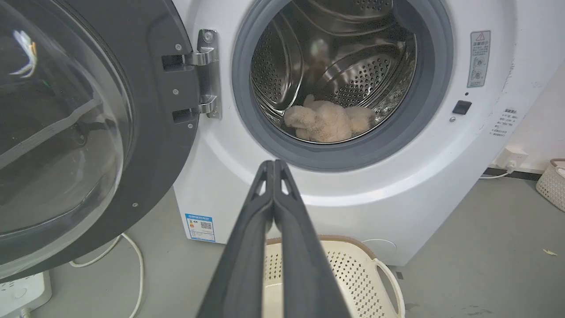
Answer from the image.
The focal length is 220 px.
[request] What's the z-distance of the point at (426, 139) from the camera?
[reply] 375 mm
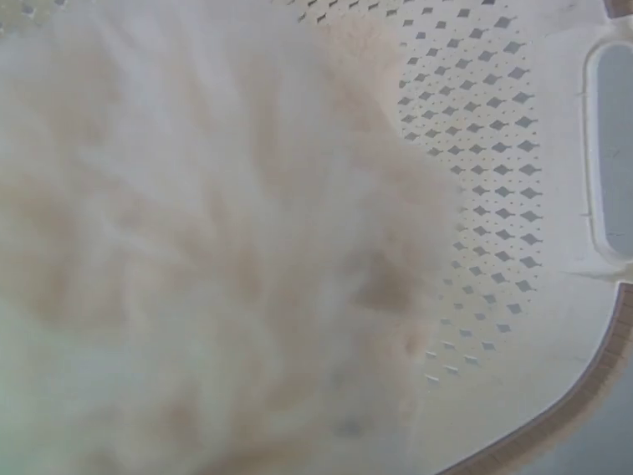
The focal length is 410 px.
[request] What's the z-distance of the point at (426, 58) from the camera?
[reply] 249 mm
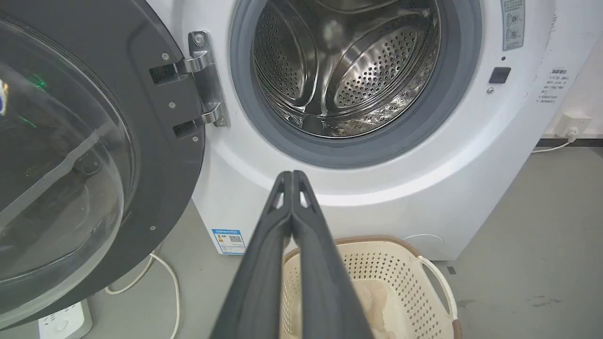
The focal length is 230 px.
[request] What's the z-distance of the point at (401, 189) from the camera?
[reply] 431 mm
